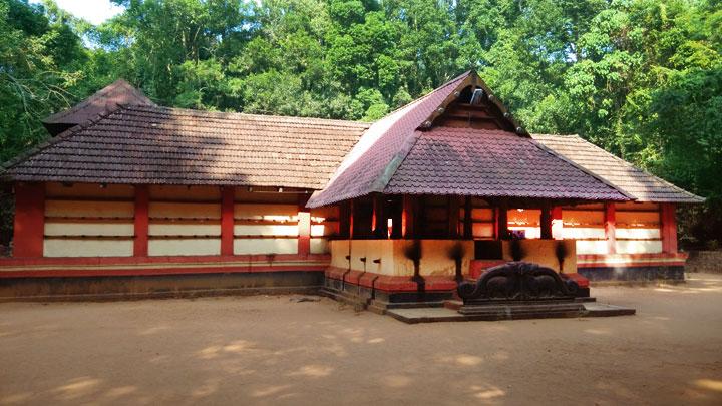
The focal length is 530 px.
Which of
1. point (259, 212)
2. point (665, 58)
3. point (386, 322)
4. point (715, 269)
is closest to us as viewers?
point (386, 322)

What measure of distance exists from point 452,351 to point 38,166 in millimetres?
10757

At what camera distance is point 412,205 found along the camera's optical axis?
11297 mm

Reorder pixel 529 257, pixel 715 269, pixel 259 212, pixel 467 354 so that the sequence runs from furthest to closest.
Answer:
pixel 715 269 > pixel 259 212 > pixel 529 257 > pixel 467 354

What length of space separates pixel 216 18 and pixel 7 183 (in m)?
32.9

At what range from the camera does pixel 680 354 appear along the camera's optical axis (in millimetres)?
6867

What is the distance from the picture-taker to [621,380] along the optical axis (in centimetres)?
559

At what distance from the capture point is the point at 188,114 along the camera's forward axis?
16156 mm

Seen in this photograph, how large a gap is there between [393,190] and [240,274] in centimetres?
636

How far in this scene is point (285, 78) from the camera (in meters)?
34.8

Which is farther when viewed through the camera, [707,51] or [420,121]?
[707,51]

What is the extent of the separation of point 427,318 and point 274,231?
6.69 metres

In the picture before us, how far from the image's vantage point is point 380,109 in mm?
36594

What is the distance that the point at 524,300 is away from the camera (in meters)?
10.1

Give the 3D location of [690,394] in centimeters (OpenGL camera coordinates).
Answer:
(316, -184, -510)

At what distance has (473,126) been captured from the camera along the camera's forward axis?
42.7ft

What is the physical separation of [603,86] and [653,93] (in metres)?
9.84

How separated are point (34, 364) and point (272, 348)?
2.86m

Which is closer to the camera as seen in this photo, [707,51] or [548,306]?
[548,306]

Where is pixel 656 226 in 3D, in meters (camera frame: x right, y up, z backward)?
(9.76, -0.76, -17.53)

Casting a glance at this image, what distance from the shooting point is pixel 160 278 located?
13.8 metres

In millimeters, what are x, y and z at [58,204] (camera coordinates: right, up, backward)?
(-7548, -25, -13250)

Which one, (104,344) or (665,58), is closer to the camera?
(104,344)
